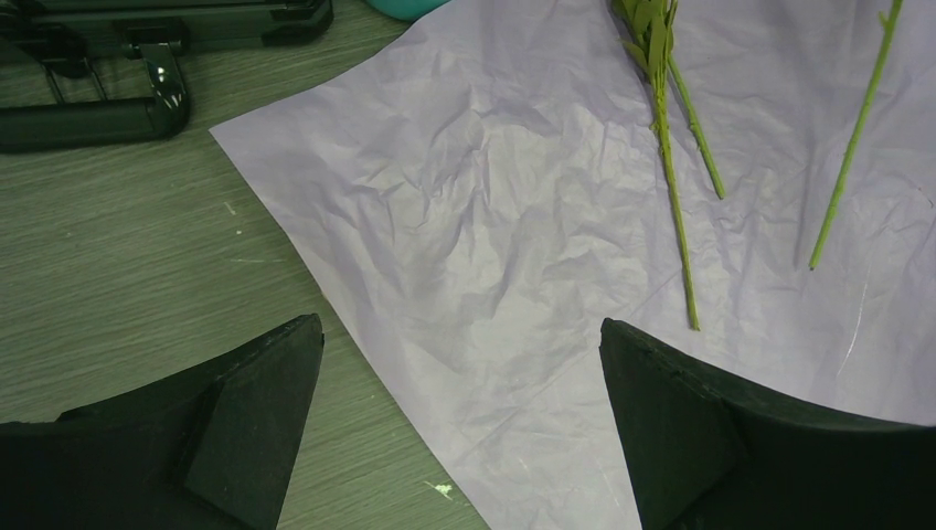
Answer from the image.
If the image were flipped top to bottom before planning, on which side, left or right, would the thin green stem seen at x=862, y=118 appear?
A: left
B: right
Answer: B: right
If the photo were mistakenly rotated 180 degrees and then flipped top-to-bottom, which side of centre would the thin green stem seen at x=862, y=118 be on, left or right?
A: left
B: right
Answer: A: left
